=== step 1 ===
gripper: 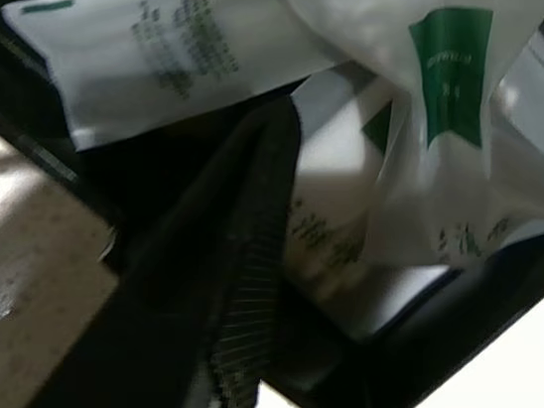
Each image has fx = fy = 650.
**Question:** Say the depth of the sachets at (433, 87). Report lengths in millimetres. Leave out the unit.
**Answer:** 132

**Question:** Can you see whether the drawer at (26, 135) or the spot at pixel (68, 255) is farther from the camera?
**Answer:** spot at pixel (68, 255)

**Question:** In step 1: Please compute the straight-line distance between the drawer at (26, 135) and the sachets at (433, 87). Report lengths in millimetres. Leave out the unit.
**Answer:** 84

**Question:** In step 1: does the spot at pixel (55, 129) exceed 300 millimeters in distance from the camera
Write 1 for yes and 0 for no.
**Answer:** 0

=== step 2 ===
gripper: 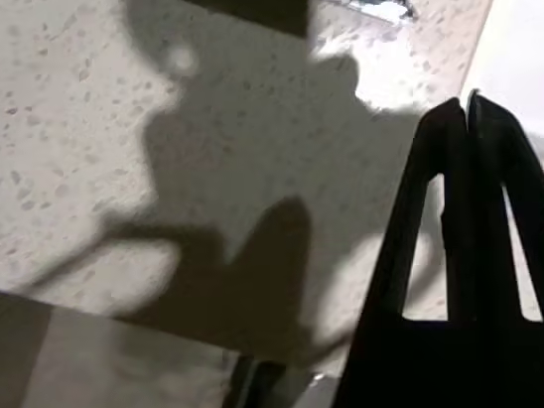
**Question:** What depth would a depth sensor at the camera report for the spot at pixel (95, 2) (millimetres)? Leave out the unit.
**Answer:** 280

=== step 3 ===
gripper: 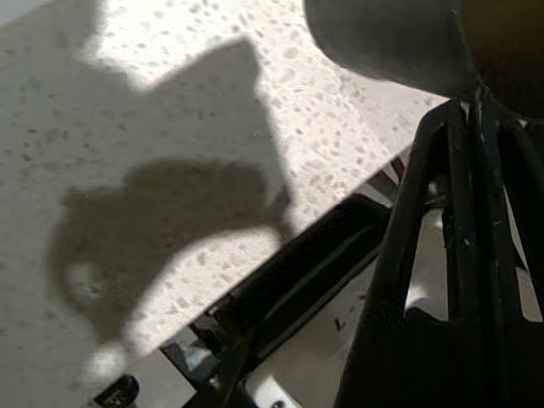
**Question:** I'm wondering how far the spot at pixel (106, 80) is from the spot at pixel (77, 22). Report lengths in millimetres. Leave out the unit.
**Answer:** 21

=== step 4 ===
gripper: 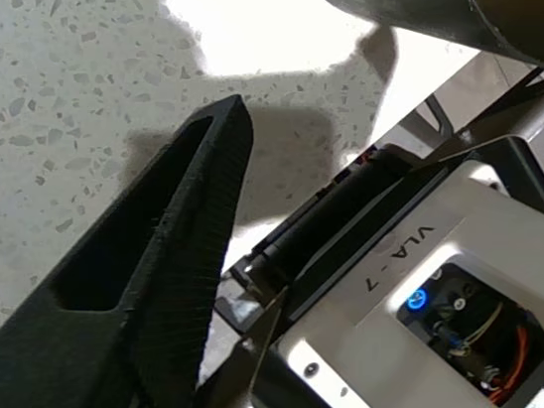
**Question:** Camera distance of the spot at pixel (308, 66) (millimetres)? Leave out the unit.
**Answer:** 246

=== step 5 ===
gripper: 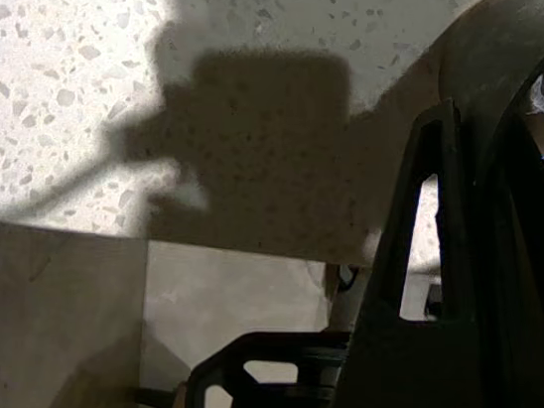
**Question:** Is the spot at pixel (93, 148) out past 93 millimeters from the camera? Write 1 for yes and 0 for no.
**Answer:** 1

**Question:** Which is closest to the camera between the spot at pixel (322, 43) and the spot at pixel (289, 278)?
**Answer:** spot at pixel (322, 43)

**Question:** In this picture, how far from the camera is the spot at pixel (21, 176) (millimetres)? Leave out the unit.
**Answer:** 240

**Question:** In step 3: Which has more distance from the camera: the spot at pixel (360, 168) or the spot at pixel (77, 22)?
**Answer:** spot at pixel (360, 168)

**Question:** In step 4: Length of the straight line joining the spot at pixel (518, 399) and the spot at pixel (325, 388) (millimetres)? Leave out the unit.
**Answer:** 162

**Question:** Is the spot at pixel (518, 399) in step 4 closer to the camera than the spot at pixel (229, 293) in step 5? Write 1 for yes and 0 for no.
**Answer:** 1

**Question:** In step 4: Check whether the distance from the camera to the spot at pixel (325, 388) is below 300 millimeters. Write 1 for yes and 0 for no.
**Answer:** 0

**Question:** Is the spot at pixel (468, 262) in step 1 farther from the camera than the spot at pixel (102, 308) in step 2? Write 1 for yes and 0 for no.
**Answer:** 0

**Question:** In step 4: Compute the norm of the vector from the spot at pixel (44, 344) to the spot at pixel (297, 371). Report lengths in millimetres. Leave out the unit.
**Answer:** 375

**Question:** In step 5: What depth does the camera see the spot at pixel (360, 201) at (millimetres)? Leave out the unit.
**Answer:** 230

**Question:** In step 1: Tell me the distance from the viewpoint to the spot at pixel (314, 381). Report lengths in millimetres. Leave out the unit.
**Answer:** 163

